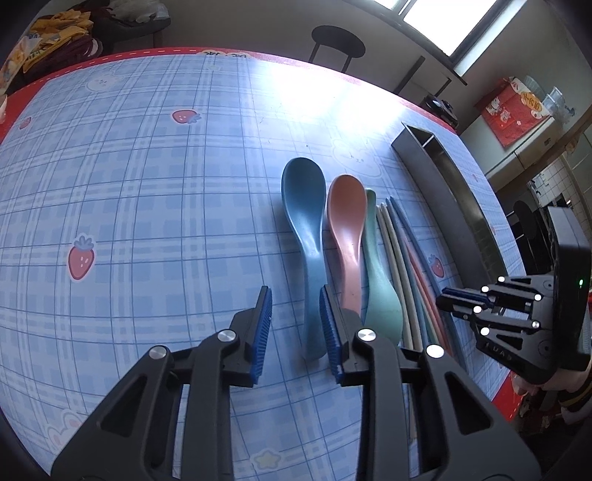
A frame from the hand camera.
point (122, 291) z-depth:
10.8 centimeters
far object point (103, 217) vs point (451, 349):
point (451, 349)
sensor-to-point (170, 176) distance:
15.2 centimeters
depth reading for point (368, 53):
90.6 centimeters
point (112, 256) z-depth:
11.3 centimeters
